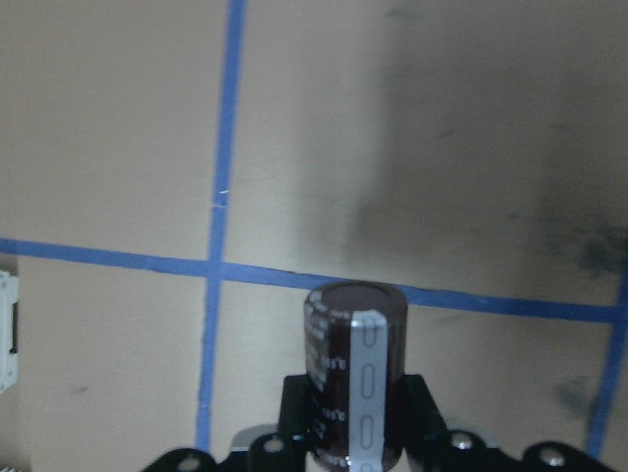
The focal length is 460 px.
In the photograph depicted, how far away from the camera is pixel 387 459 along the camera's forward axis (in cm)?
13.8

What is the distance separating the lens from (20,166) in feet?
0.91

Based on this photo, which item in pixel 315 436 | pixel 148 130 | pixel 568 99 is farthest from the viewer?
pixel 148 130

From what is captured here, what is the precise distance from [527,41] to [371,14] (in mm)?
81

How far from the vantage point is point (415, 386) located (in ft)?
0.48

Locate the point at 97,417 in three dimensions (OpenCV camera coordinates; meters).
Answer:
(-0.138, 0.116, 0.297)

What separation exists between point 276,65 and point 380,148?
0.07 m

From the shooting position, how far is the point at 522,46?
23.6 centimetres

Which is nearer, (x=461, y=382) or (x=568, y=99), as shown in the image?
(x=568, y=99)

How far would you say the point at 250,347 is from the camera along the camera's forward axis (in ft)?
0.91

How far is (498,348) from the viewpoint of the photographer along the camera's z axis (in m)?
0.26

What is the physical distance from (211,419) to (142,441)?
0.163 feet

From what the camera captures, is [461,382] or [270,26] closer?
[270,26]

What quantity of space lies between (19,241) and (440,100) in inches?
10.26

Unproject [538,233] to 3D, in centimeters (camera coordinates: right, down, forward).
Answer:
(12.2, -0.1, 25.0)

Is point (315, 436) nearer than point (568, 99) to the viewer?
Yes

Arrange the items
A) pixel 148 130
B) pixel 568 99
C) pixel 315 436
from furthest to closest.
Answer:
1. pixel 148 130
2. pixel 568 99
3. pixel 315 436

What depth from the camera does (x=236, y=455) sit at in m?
0.12

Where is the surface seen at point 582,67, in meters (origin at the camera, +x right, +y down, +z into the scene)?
(0.137, -0.086, 0.235)

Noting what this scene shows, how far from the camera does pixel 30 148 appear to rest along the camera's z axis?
27.4cm

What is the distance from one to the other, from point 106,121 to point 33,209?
7.2 cm

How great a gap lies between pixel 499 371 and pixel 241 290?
156 mm

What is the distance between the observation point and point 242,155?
26.0 centimetres
